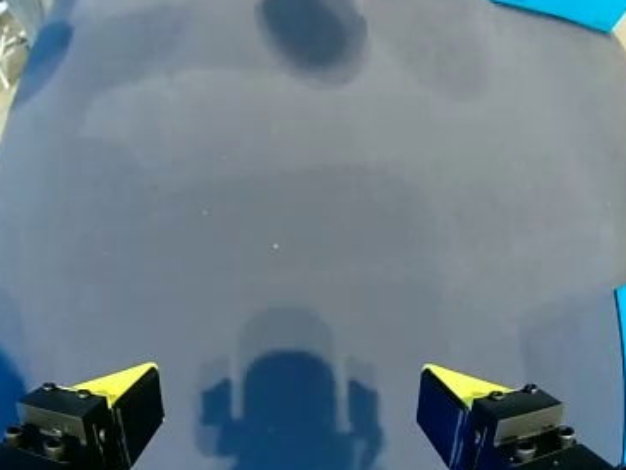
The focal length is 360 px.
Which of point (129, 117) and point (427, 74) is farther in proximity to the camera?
point (427, 74)

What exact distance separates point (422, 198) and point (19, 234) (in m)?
0.38

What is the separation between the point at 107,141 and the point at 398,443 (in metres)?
0.36

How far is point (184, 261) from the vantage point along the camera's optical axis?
266 millimetres

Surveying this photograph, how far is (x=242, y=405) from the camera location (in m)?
0.24

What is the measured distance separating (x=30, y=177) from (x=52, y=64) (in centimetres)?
16.5

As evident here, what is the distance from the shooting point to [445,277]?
27.6cm

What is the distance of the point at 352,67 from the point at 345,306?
0.23 meters

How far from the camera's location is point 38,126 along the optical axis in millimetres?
296

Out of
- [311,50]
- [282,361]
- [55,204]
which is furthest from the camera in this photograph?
[311,50]

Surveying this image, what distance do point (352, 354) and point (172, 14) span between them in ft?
1.35

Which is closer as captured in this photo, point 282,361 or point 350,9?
point 282,361

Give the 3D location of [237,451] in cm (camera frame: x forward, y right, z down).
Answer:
(22.8, -5.4, 16.1)

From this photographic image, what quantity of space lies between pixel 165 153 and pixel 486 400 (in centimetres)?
29.8

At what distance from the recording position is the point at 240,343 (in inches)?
9.91

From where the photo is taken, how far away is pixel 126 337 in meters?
0.25

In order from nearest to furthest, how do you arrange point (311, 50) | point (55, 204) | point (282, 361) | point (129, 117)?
1. point (282, 361)
2. point (55, 204)
3. point (129, 117)
4. point (311, 50)

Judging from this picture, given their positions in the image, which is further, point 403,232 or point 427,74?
point 427,74

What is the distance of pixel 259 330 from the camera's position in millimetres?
256

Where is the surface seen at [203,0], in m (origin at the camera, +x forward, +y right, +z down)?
(0.355, -0.128, -0.284)

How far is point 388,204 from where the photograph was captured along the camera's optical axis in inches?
11.41

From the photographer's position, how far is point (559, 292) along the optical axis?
27.7cm

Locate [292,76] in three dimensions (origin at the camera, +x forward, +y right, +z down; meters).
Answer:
(0.323, -0.018, -0.152)
